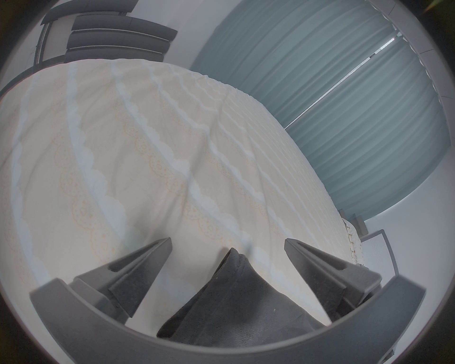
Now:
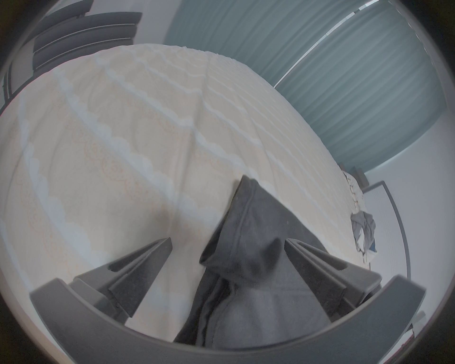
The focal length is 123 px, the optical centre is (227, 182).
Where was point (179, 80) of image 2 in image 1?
[189, 111]
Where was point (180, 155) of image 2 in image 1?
[162, 211]
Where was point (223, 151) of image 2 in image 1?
[217, 208]
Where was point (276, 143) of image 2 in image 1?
[280, 195]
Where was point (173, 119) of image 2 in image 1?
[167, 160]
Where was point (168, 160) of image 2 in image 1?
[145, 215]
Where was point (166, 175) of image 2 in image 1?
[139, 235]
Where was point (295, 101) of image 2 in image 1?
[303, 145]
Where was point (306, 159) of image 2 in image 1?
[308, 213]
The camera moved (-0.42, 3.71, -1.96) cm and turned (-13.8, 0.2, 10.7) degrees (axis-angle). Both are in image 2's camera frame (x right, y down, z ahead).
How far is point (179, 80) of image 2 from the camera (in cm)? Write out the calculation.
Match in image 1: (189, 111)
Lens distortion: too large to triangulate
Depth ≈ 18.3 cm
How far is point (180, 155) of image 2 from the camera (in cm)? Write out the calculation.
Match in image 1: (162, 211)
Lens distortion: too large to triangulate
Depth ≈ 11.7 cm
